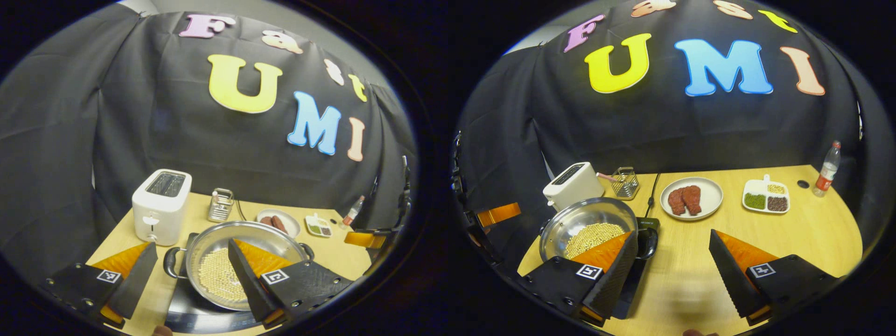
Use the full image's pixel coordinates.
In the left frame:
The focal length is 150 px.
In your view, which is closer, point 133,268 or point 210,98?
point 133,268

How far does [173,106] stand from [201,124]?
115mm

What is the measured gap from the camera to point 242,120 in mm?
477

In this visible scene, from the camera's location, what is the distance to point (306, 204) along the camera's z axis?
570 millimetres

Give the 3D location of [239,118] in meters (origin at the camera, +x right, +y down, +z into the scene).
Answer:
(0.059, -0.187, 0.474)

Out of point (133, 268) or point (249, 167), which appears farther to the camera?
point (249, 167)

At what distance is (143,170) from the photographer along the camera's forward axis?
1.602 ft

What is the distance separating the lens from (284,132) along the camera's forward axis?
476 mm

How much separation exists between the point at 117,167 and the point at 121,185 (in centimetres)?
8.7

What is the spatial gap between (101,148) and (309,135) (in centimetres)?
81.0

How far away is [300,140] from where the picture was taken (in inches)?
19.33

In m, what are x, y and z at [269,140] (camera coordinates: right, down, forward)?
(0.159, -0.107, 0.491)

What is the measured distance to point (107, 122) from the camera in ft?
1.354

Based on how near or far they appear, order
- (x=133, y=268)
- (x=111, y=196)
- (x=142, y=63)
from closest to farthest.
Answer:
(x=133, y=268), (x=142, y=63), (x=111, y=196)

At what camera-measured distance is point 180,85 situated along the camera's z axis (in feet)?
1.354

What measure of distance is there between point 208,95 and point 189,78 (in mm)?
96

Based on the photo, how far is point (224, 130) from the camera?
0.485 metres

